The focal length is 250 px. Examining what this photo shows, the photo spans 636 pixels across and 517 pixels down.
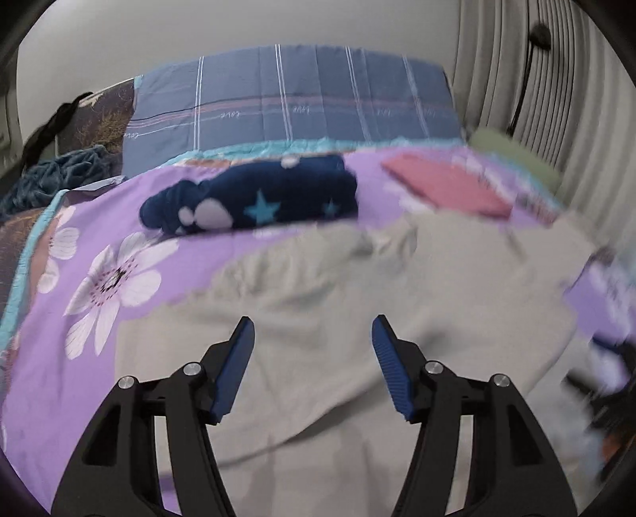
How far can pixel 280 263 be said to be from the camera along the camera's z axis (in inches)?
10.62

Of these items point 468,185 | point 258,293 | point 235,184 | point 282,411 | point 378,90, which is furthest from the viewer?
point 378,90

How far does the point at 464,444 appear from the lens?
0.133 m

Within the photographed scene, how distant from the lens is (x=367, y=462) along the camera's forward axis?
0.132 metres

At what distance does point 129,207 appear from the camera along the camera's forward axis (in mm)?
405

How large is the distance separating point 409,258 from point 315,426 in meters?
0.215

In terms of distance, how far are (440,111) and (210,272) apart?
121.4 centimetres

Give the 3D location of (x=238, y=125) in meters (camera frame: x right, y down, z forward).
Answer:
(-0.260, -0.449, 0.703)

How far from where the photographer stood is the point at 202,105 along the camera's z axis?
2.183 ft

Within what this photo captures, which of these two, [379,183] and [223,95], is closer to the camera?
[379,183]

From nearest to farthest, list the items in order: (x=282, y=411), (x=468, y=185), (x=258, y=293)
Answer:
1. (x=282, y=411)
2. (x=258, y=293)
3. (x=468, y=185)

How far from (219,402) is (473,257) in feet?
1.105

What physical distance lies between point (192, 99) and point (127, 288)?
75.1 centimetres

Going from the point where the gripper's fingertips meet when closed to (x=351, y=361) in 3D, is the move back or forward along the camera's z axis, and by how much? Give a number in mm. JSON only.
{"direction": "forward", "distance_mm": 67}

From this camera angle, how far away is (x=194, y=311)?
0.218 m

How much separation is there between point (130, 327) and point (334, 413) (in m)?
0.235

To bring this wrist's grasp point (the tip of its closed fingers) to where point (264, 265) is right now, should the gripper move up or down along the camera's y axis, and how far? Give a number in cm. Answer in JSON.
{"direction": "up", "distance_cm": 2.9}

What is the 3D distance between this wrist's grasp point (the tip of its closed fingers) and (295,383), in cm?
8.5

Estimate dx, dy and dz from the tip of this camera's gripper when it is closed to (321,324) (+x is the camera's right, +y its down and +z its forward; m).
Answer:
(0.005, 0.025, 0.092)

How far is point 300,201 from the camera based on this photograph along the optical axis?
0.333 meters

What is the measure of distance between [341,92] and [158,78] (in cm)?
75.3

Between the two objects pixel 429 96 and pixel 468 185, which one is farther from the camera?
pixel 429 96

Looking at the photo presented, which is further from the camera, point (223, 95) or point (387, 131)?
point (387, 131)

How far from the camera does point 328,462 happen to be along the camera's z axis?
13.3 cm

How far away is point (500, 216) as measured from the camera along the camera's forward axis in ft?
1.226

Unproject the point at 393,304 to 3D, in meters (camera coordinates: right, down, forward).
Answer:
(0.079, 0.046, 0.240)

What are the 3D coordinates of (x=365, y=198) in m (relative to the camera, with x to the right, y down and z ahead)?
(0.086, -0.106, 0.411)
